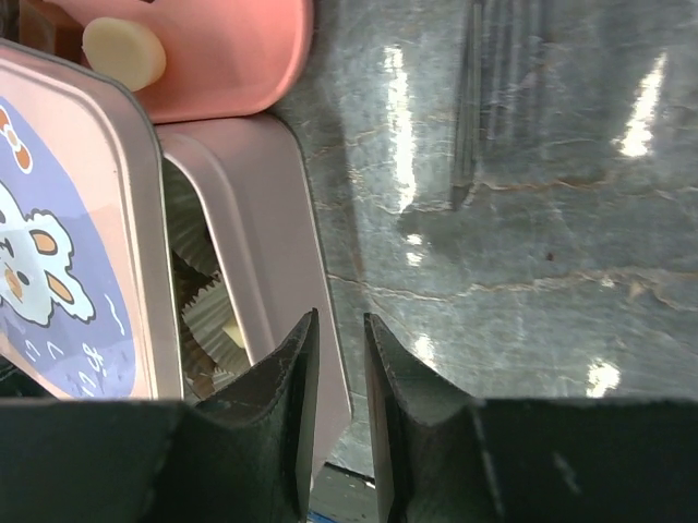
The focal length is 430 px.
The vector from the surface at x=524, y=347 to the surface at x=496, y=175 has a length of 7.1 centimetres.
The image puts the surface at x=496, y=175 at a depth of 14.4 centimetres.
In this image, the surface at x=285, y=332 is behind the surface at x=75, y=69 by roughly 4.6 centimetres.
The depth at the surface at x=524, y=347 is 17.0 centimetres.
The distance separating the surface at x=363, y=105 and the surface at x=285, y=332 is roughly 9.3 centimetres.
